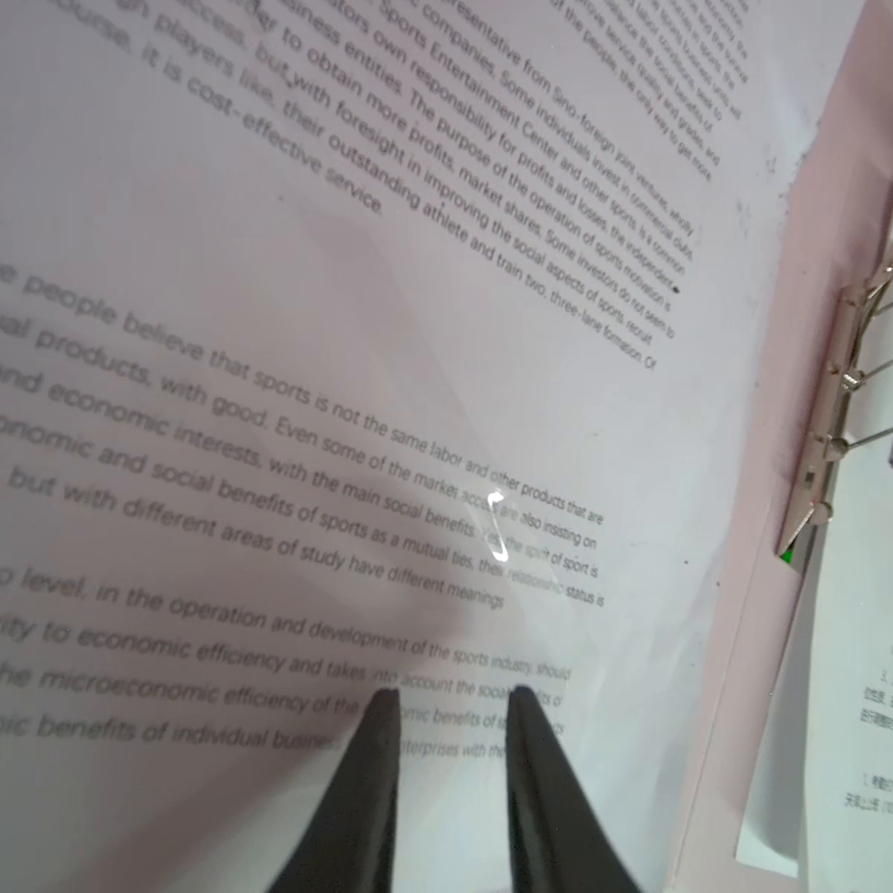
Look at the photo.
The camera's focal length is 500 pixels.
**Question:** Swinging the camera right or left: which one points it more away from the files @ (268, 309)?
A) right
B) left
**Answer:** A)

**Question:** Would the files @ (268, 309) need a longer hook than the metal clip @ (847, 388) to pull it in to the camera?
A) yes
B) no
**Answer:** B)

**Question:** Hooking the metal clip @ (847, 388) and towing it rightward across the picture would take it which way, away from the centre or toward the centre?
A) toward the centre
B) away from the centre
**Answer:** B)

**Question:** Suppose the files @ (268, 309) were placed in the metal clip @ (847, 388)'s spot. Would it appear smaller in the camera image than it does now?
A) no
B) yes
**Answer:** B)

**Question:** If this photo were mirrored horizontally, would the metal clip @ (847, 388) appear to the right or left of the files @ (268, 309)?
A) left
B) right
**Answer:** A)

